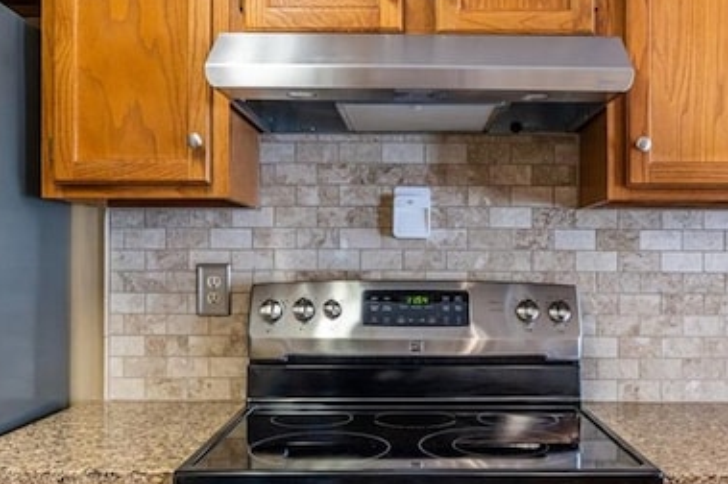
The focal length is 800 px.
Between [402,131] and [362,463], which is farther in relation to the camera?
[402,131]

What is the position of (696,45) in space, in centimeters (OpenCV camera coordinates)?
(65, -39, 155)

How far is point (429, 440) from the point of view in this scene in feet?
4.88

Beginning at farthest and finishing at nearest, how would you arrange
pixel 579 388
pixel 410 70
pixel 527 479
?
pixel 579 388 > pixel 410 70 > pixel 527 479

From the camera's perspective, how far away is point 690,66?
1.55m

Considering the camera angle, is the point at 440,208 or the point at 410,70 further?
the point at 440,208

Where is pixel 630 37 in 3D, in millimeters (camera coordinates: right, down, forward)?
(526, -402, 1564)

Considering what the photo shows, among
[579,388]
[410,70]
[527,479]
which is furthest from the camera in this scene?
[579,388]

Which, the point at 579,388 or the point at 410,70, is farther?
the point at 579,388

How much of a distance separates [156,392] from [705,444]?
122 cm

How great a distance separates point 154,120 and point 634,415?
1.18 metres

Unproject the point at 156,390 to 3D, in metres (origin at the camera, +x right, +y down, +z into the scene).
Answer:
(-0.49, 0.35, 1.91)

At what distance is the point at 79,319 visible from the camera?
1915 millimetres

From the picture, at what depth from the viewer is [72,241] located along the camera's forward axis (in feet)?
6.26

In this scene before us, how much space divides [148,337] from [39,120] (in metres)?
0.54

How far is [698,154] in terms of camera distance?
1.54 m

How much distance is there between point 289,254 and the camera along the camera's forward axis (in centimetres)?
190

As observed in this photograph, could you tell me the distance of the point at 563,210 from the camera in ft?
6.11

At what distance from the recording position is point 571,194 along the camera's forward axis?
186 cm

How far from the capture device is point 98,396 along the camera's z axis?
75.4 inches

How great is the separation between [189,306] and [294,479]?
77 centimetres

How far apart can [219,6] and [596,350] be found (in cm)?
112

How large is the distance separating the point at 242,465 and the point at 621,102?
3.26ft
